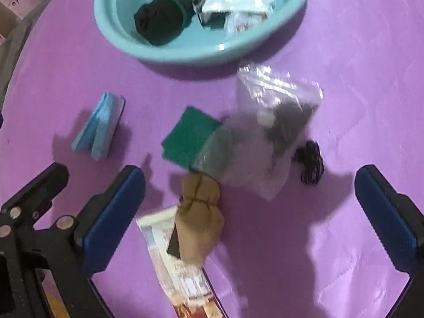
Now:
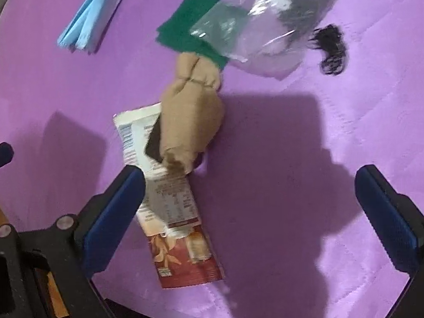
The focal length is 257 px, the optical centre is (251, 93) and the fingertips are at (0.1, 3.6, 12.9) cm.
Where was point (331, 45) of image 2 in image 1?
[309, 159]
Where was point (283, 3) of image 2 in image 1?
[269, 120]
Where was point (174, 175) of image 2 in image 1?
[191, 265]
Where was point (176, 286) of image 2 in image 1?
out of view
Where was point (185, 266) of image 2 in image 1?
out of view
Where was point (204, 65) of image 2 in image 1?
[206, 188]
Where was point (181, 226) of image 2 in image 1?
[199, 298]
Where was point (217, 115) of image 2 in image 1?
[219, 225]
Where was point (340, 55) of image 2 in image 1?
[317, 167]
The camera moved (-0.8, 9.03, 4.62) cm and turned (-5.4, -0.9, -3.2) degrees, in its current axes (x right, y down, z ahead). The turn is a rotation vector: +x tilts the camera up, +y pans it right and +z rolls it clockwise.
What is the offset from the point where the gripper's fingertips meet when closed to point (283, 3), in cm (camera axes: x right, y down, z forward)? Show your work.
In image 1: (269, 120)
Lens distortion: small
Corrected for the turn = (269, 120) rotated by (5.4, 0.9, 3.2) degrees = (272, 97)
Shift in y = 97 − 3 = 94 px
Pixels from centre = 97 − 93 = 4 px
Depth = (focal length × move down − pixels from centre × move ahead) / shift = (257 × 9.03 − 4 × 4.62) / 94 = (2320.71 − 18.48) / 94 = 2302.23 / 94 = 24.5 cm
Right of the camera ≈ 3.2 cm
Down from the camera ≈ -9.0 cm
Offset = (right, down, depth) − fingertips = (3.2, -9.0, 24.5) − (0.1, 3.6, 12.9) = (3.1, -12.6, 11.6) cm
Would closing now pinch that exact spot? no
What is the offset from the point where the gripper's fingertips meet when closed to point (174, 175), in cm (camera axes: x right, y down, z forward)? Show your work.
In image 1: (191, 265)
Lens distortion: too large to triangulate
Depth by eye ≈ 19.3 cm
Right of the camera ≈ -6.2 cm
Down from the camera ≈ 6.6 cm
Offset = (right, down, depth) − fingertips = (-6.2, 6.6, 19.3) − (0.1, 3.6, 12.9) = (-6.3, 3.0, 6.4) cm
Would closing now pinch that exact spot? no
